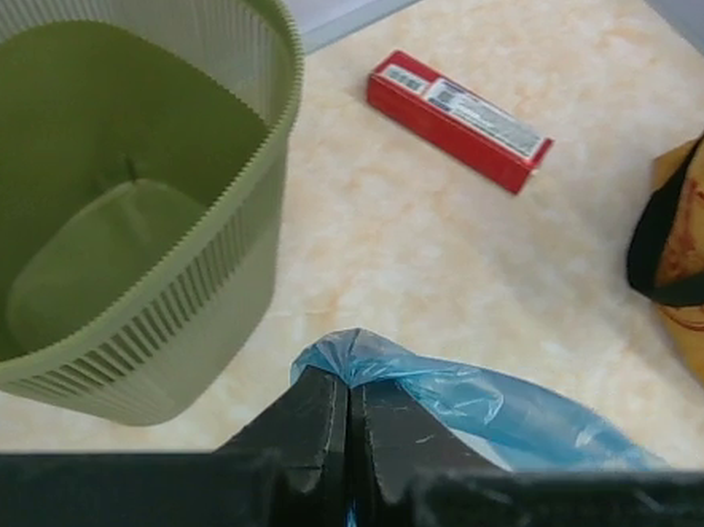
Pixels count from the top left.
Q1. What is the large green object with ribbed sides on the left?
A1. It looks like an empty bin or basket.

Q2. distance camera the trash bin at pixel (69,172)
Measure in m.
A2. 0.531 m

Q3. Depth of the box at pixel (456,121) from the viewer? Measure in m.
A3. 0.597 m

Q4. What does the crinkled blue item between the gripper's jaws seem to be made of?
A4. It seems to be made of thin, see-through plastic.

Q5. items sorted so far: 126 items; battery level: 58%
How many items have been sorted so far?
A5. So far, 126 items have been sorted.

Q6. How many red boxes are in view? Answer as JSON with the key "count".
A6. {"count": 1}

